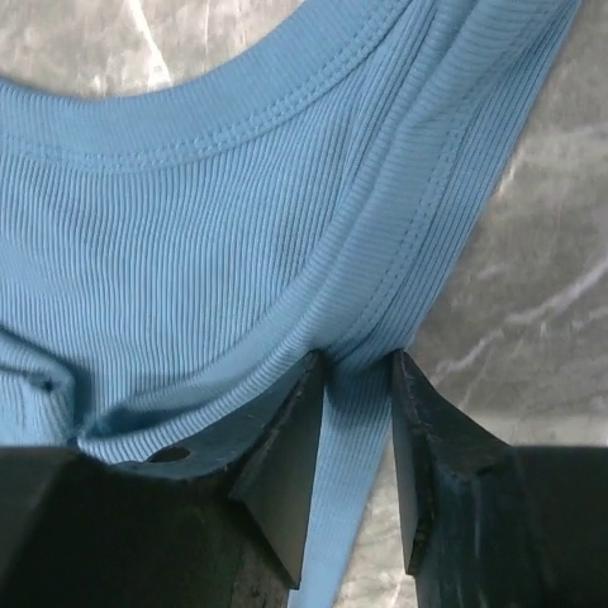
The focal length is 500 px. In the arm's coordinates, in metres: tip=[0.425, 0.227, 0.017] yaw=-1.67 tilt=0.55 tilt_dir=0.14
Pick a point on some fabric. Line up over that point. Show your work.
Fabric: at (165, 243)
Where the gripper would land: (355, 363)
Offset right in the image ≈ -0.055 m
Offset up in the image ≈ 0.035 m
Image right, in the arm's axes = (cos(yaw), sin(yaw)) = (cos(-1.67), sin(-1.67)) = (-0.099, -0.995)
Image up, in the arm's axes = (-sin(yaw), cos(yaw)) = (0.995, -0.099)
Move = offset right * image right + offset up * image up = -0.055 * (-0.099, -0.995) + 0.035 * (0.995, -0.099) = (0.040, 0.051) m
New position = tip + move = (0.425, 0.227) + (0.040, 0.051) = (0.465, 0.278) m
Distance to move = sqrt(0.040^2 + 0.051^2) = 0.065 m
Lined up to begin with (within 0.02 m)? 0.065 >= 0.02, so no
